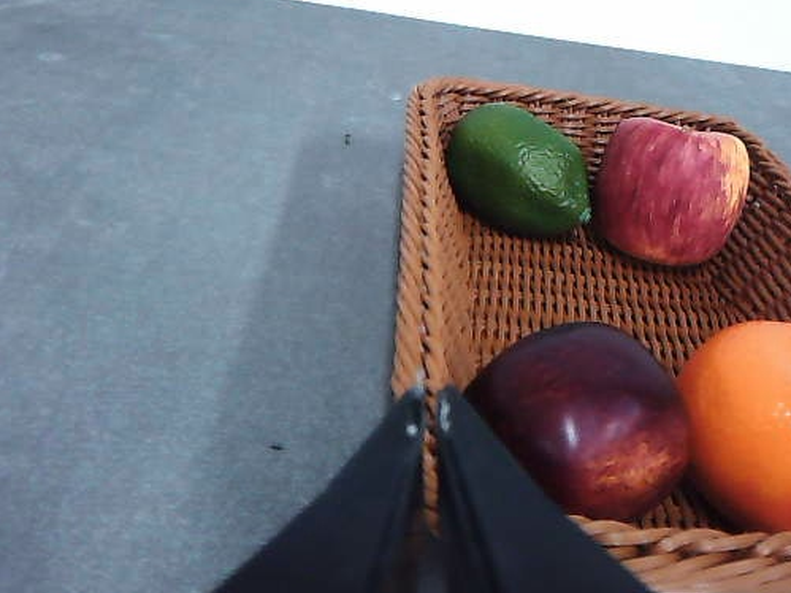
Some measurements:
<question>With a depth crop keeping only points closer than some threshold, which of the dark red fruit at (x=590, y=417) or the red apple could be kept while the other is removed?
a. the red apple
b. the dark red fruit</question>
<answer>b. the dark red fruit</answer>
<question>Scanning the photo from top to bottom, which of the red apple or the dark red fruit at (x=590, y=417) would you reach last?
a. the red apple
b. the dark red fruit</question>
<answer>b. the dark red fruit</answer>
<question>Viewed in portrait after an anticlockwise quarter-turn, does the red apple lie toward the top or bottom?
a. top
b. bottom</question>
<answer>a. top</answer>
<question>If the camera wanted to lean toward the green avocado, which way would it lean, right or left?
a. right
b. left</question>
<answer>a. right</answer>
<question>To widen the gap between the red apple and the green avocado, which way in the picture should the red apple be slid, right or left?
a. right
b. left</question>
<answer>a. right</answer>
